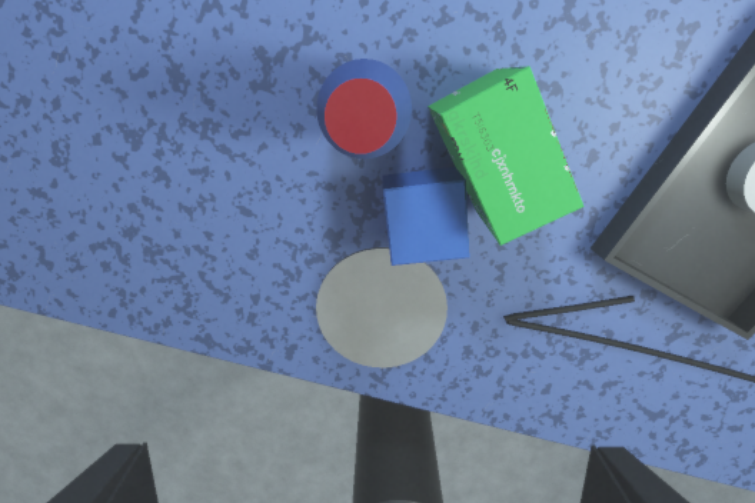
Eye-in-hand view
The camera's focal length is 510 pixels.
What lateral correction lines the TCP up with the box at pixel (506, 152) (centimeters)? right 7.6 centimeters
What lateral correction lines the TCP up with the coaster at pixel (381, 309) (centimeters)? right 1.2 centimeters
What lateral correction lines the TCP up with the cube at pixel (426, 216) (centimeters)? right 3.8 centimeters
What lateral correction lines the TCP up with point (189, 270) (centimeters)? left 13.8 centimeters
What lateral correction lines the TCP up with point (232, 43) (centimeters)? left 9.0 centimeters
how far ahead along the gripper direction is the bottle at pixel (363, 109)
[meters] 0.148 meters
